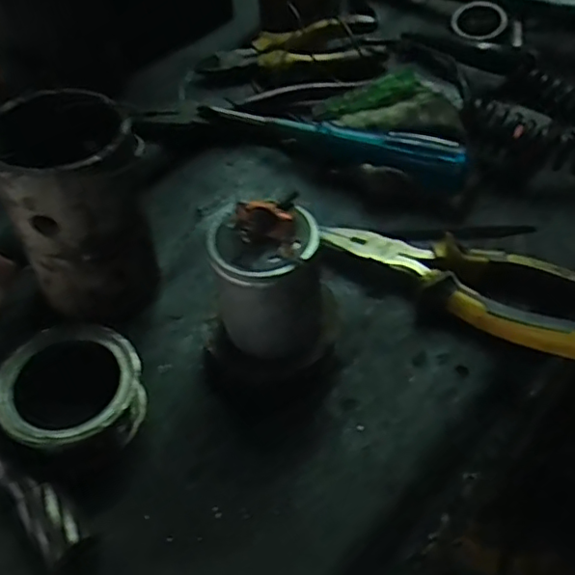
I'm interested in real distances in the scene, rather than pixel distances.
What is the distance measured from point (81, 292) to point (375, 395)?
16.3 cm

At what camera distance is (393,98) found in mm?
427

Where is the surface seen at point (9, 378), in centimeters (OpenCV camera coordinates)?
(-12.8, 4.2, 26.5)

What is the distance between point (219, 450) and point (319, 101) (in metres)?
0.281

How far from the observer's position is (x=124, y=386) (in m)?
0.266

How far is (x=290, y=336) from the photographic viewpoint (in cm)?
27.7

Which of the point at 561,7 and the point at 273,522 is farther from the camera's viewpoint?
the point at 561,7

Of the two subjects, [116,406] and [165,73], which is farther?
[165,73]

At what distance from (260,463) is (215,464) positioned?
0.072 feet

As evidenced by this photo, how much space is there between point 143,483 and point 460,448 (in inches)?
6.04

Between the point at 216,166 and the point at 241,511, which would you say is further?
the point at 216,166

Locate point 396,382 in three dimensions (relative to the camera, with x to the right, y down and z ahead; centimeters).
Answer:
(5.6, 4.9, 30.0)

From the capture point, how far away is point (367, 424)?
283 mm

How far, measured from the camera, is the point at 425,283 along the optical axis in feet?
1.031

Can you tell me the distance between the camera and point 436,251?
13.08 inches

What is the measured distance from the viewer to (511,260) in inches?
12.63

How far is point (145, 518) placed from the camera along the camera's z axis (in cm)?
25.8

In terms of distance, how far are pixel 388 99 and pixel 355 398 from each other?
0.241 meters

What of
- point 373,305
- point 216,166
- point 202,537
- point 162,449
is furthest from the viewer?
point 216,166

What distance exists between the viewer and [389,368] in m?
0.307

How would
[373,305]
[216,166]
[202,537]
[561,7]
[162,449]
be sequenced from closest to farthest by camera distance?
[202,537] < [162,449] < [373,305] < [216,166] < [561,7]

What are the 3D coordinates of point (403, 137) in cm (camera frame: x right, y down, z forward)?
(7.6, -9.8, 38.0)

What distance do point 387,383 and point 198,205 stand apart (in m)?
0.186
